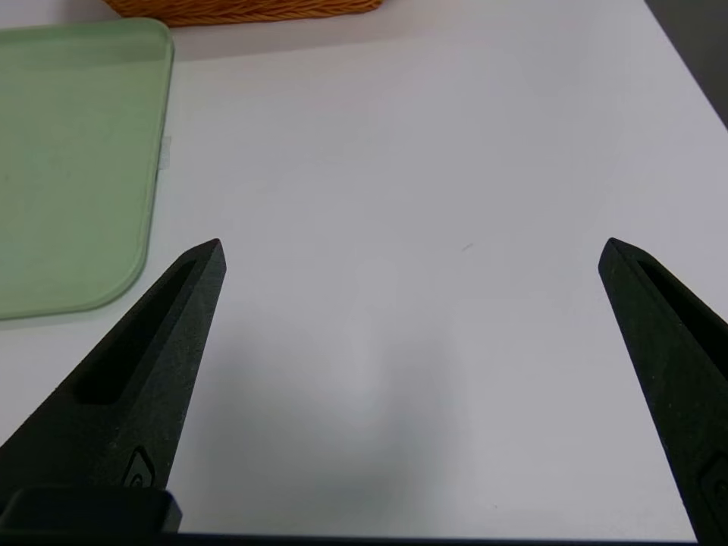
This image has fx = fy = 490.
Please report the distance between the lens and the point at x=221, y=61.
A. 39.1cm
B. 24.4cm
A
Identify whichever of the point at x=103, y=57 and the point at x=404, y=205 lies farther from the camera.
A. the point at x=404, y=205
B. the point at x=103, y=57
B
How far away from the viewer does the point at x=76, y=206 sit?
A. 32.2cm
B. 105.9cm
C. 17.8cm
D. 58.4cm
A
